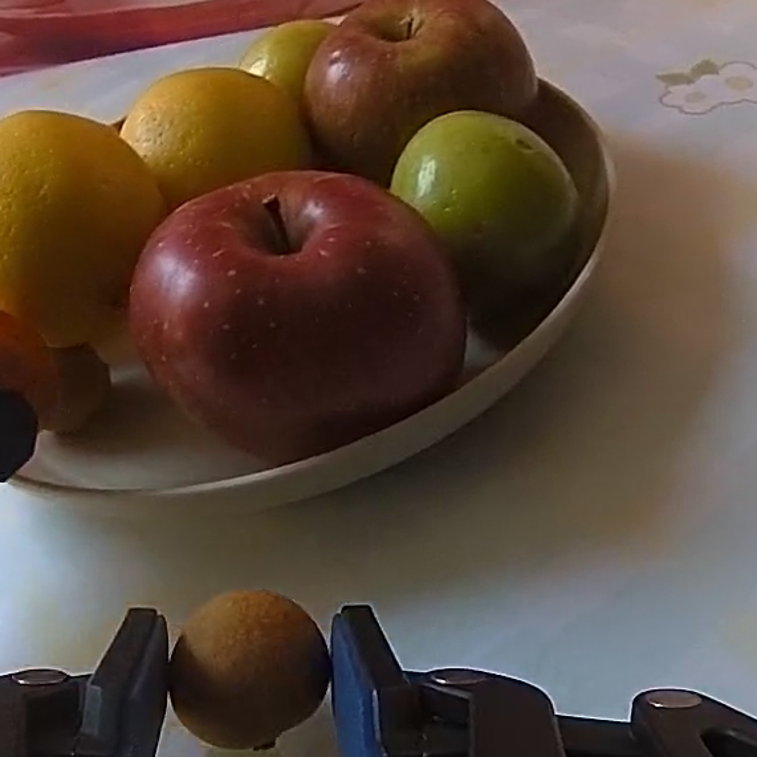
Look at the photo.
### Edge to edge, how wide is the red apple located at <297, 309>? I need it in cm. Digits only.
6.3

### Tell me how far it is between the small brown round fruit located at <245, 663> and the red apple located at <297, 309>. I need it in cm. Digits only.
7.3

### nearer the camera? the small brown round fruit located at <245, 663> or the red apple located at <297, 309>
small brown round fruit

